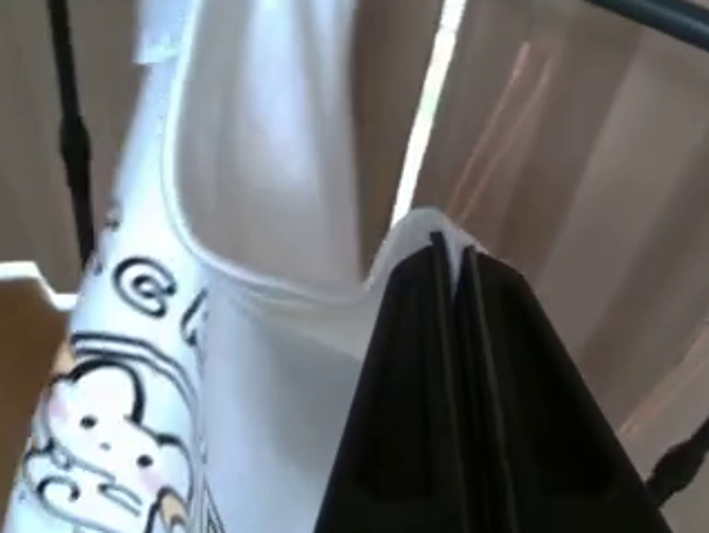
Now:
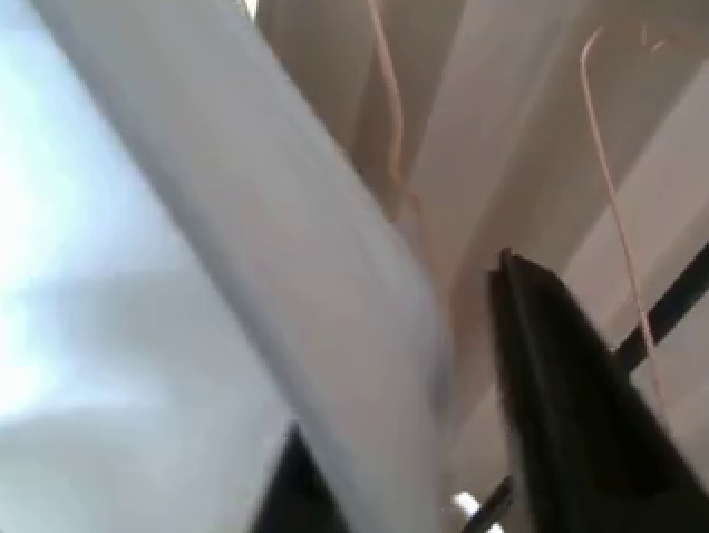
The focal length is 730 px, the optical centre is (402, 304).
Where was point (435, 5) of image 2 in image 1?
[580, 126]
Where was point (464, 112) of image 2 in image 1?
[599, 212]
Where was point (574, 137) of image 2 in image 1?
[695, 238]
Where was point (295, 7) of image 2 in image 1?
[465, 122]
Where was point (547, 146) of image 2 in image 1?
[671, 244]
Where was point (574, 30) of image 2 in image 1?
[697, 150]
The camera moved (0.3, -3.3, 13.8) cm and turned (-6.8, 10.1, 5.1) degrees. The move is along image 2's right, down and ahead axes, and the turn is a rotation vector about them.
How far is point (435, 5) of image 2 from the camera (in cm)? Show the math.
Same point in image 1: (580, 126)
Lens distortion: small
With the camera's turn undone = (580, 126) rotated by (6.8, -10.1, -5.1) degrees = (432, 27)
Disparity in y = 27 - 5 = 22 px
Pixels from centre = 27 - 304 = -277 px
Depth = (focal length × move down - pixels from centre × move ahead) / disparity = (730 × (-3.3) - (-277) × 13.8) / 22 = (-2409 - (-3822.6)) / 22 = 1413.6 / 22 = 64.3 cm
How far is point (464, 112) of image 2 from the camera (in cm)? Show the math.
Same point in image 1: (599, 212)
Lens distortion: small
With the camera's turn undone = (599, 212) rotated by (6.8, -10.1, -5.1) degrees = (456, 115)
Disparity in x = 456 - 464 = -8 px, too small to triangulate
Depth by eye ≈ 71.0 cm
